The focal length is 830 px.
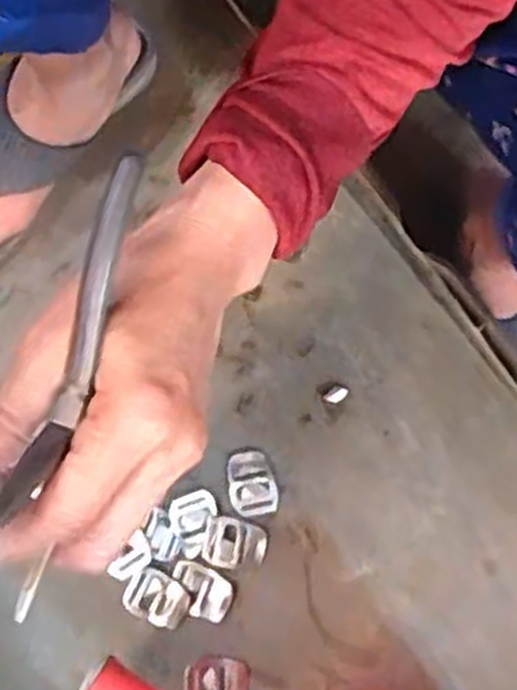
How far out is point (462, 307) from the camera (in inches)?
23.34

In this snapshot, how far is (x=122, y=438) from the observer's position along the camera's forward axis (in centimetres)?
25.9

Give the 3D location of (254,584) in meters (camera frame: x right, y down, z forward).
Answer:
(-0.004, 0.146, 0.542)

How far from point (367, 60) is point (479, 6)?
55 millimetres

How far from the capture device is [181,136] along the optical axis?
0.60 metres

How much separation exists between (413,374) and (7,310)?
0.925 feet

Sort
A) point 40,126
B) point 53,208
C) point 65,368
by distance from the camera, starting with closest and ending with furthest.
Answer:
1. point 65,368
2. point 40,126
3. point 53,208

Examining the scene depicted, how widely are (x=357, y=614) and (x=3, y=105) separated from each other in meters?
0.40

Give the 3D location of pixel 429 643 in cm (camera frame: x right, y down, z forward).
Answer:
(10.4, 18.0, 54.9)

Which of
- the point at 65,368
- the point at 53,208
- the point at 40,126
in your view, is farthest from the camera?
the point at 53,208

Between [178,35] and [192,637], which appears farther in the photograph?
[178,35]

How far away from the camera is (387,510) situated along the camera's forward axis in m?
0.56

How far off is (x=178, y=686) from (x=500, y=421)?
26.3 cm

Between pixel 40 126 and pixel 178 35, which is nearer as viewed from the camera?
pixel 40 126

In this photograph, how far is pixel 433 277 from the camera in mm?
591

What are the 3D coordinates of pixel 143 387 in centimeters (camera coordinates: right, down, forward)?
(-3.6, 1.2, 25.9)

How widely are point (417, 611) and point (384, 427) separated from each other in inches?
4.45

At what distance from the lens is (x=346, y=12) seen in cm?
32.2

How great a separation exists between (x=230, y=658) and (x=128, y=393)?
32.4 cm

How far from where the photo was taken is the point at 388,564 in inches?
21.83

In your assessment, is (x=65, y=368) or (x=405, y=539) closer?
(x=65, y=368)

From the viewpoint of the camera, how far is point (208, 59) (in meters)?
0.61

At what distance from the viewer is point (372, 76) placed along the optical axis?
322 mm
